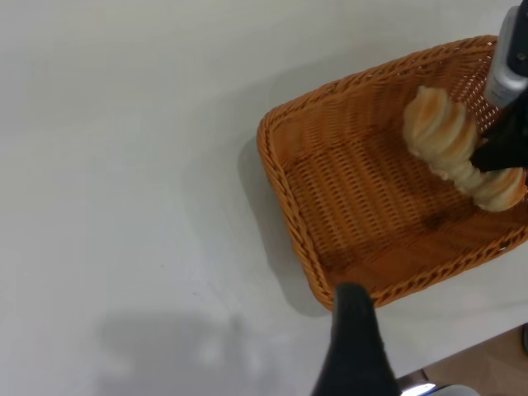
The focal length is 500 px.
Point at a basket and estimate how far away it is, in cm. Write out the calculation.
Pixel: (288, 190)
Edge pixels: (367, 69), (444, 279)
Size in the image = √((444 − 367)² + (279 − 69)²) = 224 px
Physical size ≈ 21.4 cm
Distance from the camera = focal length × physical size / size in the image = 500 × 21.4 / 224 = 47.8 cm
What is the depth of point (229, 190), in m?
0.537
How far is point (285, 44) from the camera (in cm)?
58.3
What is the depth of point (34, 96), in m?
0.522
